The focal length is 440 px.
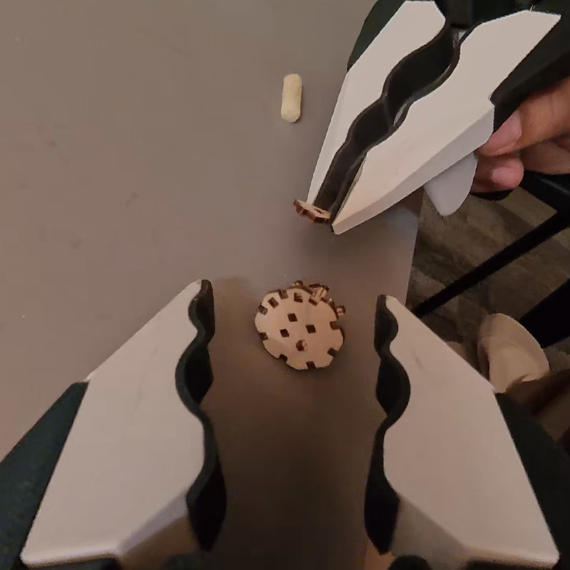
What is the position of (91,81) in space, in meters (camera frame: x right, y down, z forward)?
(-0.079, -0.081, 0.195)

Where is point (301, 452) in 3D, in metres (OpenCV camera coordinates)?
(0.006, 0.063, 0.153)

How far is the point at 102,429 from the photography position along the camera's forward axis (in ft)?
0.26

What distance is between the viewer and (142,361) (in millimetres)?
100

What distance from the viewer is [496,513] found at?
62 mm

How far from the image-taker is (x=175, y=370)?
0.313 ft

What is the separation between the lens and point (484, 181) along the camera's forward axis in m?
0.22

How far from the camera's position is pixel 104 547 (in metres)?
0.06

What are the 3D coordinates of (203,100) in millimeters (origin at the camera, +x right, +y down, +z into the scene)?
(-37, -82, 216)

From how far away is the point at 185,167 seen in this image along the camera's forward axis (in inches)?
7.65

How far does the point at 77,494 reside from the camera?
68mm

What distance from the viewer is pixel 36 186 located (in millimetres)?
164
